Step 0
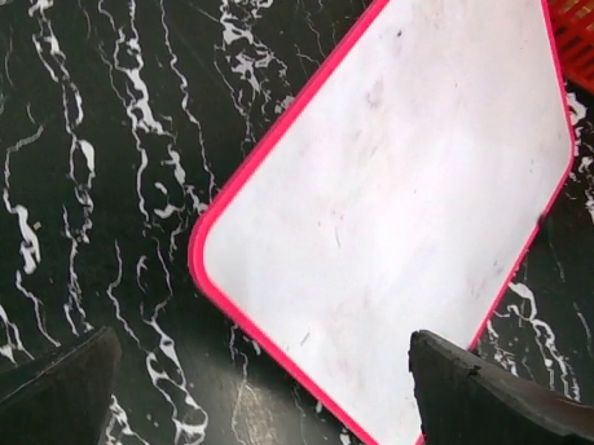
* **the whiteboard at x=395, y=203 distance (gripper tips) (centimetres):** 19.7
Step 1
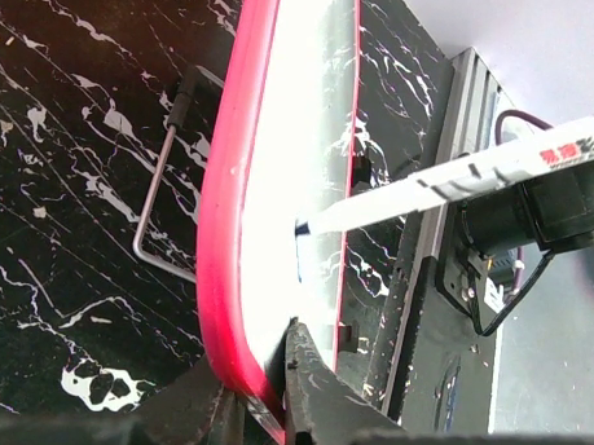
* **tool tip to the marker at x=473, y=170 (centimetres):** 7.4
